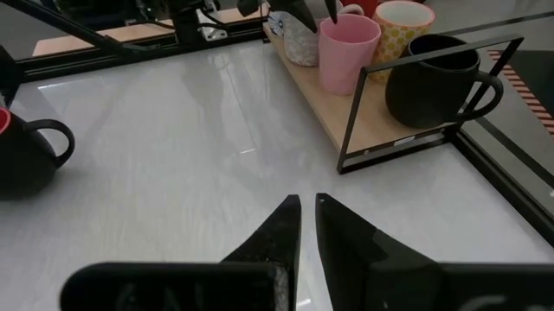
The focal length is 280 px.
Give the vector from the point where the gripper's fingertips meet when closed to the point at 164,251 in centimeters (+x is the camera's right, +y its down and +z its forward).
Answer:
(-15.0, 9.8, 23.2)

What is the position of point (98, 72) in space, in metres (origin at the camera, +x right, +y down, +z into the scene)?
(-0.375, -0.176, 0.577)

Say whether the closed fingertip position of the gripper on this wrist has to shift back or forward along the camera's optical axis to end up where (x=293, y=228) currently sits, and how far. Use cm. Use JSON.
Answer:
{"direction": "back", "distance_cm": 3.4}

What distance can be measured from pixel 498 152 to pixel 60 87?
1859mm

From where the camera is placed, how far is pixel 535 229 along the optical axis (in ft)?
1.159

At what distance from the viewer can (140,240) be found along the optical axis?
1.150ft

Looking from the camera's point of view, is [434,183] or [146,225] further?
[434,183]

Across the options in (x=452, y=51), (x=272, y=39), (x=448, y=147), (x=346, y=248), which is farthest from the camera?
(x=272, y=39)

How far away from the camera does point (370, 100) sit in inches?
17.49

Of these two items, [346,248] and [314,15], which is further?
[314,15]

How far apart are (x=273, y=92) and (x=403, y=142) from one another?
0.808 feet

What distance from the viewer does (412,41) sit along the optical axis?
13.92 inches

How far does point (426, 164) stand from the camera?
420mm

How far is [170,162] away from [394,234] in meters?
0.332

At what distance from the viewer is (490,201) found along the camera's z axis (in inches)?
14.92

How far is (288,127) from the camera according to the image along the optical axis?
1.551 feet

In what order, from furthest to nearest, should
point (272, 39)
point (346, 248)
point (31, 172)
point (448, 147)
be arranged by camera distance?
point (272, 39), point (448, 147), point (31, 172), point (346, 248)

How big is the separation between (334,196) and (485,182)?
22.1 cm

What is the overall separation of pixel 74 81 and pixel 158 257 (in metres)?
0.444

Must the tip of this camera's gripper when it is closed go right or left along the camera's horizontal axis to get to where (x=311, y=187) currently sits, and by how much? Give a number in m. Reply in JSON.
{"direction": "right", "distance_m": 0.036}

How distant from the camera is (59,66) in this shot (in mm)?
572

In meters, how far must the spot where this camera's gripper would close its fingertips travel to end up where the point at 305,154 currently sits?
0.330

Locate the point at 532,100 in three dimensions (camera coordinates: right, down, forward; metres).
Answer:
(1.582, -0.353, 1.722)

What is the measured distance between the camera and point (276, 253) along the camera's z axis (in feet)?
0.201

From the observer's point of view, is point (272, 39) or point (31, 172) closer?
point (31, 172)

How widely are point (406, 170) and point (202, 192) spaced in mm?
299

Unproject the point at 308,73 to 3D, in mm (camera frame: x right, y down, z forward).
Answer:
(53, -147, 492)
